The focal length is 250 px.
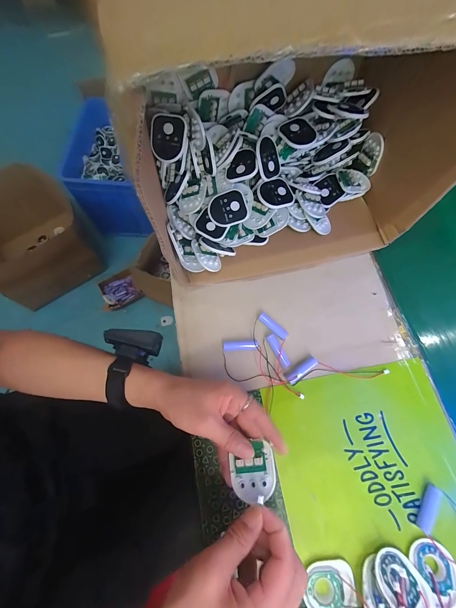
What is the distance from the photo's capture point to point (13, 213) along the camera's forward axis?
1198 mm

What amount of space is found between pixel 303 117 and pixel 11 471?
25.29 inches

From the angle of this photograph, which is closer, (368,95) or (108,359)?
(108,359)

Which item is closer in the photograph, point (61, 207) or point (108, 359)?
point (108, 359)

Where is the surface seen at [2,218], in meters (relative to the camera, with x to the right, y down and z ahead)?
(-1.087, -0.413, 1.206)

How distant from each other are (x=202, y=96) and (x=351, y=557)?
616 mm

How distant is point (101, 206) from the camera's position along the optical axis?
45.77 inches

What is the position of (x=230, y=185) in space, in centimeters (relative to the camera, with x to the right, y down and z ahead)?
(0.3, -17.6, 37.1)

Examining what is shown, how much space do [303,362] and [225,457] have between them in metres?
0.159

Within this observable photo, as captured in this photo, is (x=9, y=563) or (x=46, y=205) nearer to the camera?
(x=9, y=563)

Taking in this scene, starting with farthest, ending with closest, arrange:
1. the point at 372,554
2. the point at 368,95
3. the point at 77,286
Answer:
1. the point at 77,286
2. the point at 368,95
3. the point at 372,554

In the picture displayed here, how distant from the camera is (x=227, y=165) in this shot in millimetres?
366

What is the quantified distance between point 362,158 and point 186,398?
45.8cm

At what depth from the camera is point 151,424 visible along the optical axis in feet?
1.349

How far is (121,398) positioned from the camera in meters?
0.305

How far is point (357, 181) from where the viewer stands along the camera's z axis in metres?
0.403

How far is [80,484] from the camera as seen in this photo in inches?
14.15

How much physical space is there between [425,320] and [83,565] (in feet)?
2.936

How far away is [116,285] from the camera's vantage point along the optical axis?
3.909 ft

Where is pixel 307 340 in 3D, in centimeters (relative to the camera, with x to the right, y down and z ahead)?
(11.8, 5.4, 37.0)

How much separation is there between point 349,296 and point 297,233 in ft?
0.436

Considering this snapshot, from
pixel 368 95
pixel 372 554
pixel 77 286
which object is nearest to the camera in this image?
pixel 372 554

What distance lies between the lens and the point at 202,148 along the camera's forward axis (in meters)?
0.363
